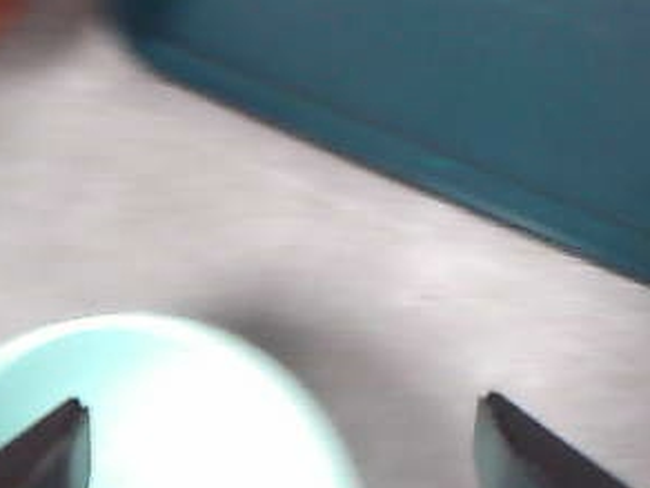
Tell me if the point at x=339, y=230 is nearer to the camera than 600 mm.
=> Yes.
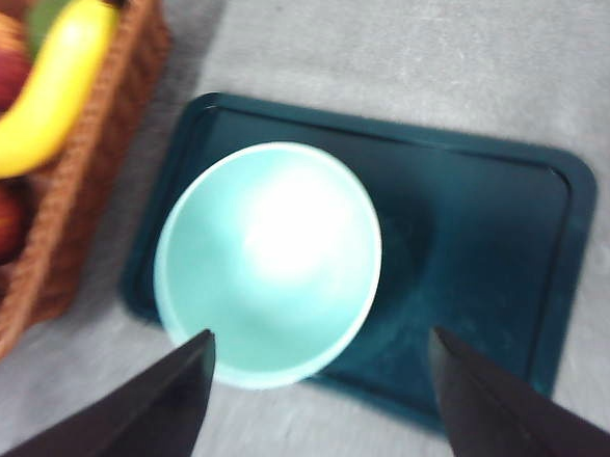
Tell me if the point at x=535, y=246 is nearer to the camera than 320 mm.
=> Yes.
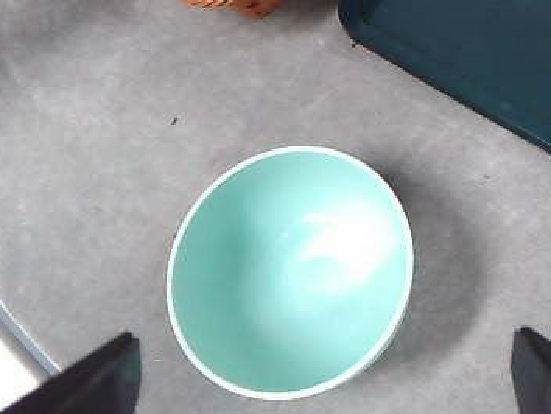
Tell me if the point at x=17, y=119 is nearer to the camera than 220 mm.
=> No.
